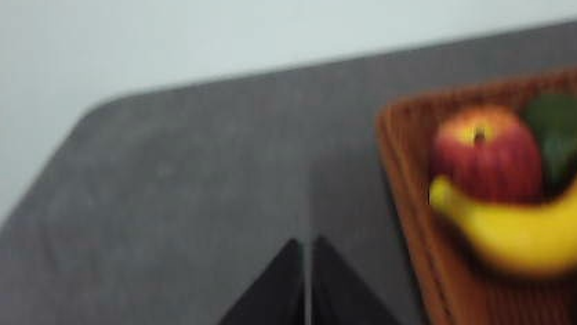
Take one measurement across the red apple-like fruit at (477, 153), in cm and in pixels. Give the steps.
Physical size: about 6.3 cm
Edge pixels: (431, 153), (539, 153)
Size in the image = 539 - 431 = 108 px
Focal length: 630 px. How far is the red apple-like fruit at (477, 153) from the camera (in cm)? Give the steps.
Distance from the camera = focal length * physical size / size in the image = 630 * 6.3 / 108 = 36.8 cm
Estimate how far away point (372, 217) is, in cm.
45.5
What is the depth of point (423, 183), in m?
0.399
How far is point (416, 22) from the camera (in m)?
0.736
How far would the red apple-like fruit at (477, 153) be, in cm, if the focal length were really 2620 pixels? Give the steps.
Distance from the camera = focal length * physical size / size in the image = 2620 * 6.3 / 108 = 152.8 cm
